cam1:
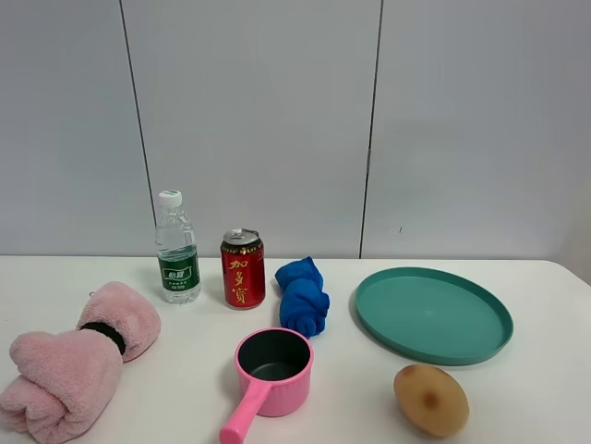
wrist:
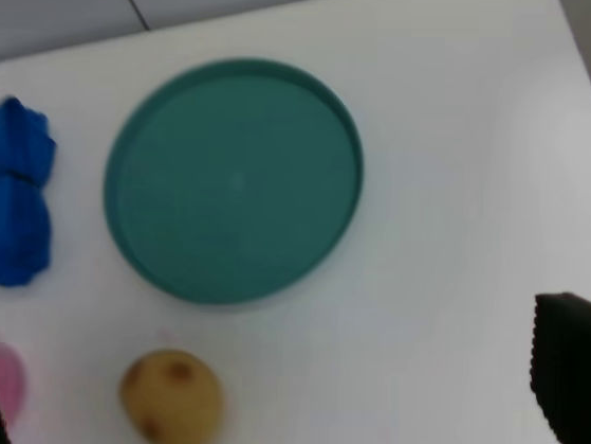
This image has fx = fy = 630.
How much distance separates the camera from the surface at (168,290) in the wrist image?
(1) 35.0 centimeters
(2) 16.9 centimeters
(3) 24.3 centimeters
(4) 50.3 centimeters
4
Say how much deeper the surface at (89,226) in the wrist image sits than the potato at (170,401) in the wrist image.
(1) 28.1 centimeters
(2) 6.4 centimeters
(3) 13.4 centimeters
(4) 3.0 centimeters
3
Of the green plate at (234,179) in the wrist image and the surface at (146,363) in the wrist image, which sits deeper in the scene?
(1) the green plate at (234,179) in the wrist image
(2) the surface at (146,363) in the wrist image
1
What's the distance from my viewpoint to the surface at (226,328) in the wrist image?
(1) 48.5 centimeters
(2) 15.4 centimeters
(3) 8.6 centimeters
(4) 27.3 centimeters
1
